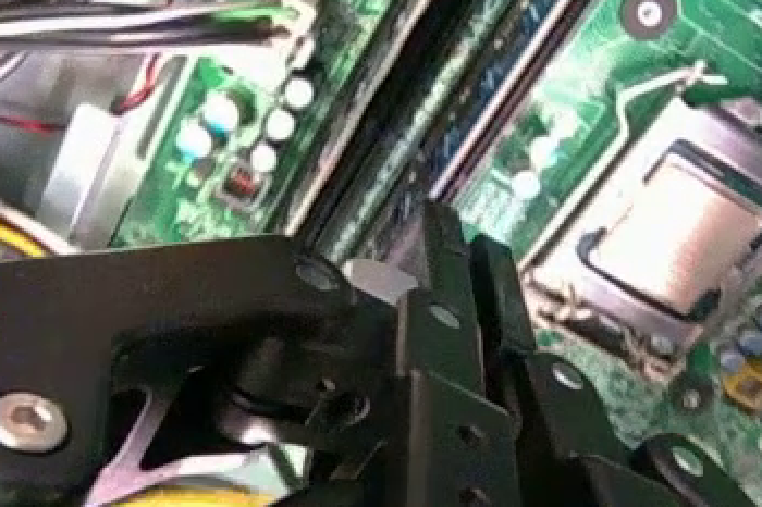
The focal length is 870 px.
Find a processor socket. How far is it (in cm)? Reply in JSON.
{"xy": [682, 218], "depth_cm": 20.2}
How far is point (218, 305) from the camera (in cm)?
10.2
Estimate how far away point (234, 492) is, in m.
0.233
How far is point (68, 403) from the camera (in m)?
0.078
